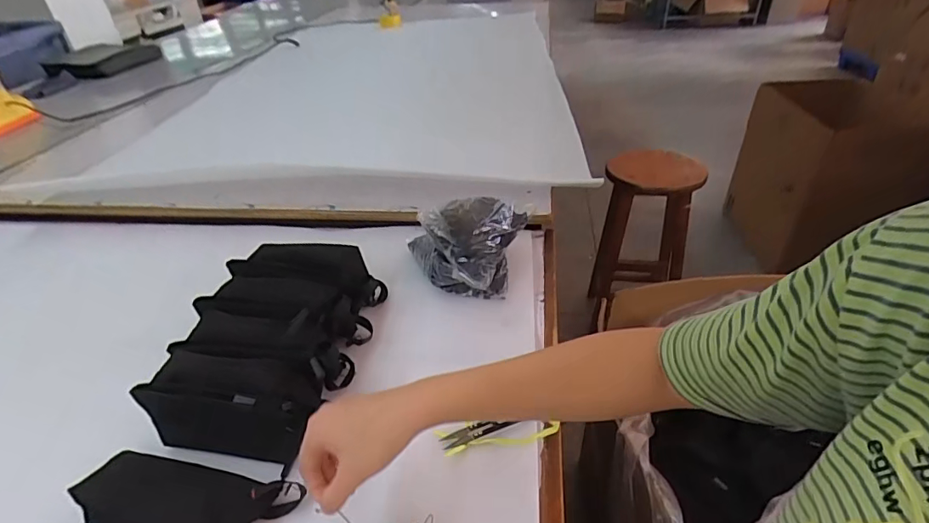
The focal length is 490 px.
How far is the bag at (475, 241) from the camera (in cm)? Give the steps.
Opposite edges: (407, 243), (511, 243)
Actual size ≈ 15.5 cm
Apparent size = 511 − 407 = 104 px
Distance from the camera = focal length × actual size / apparent size = 490 × 15.5 / 104 = 73.0 cm
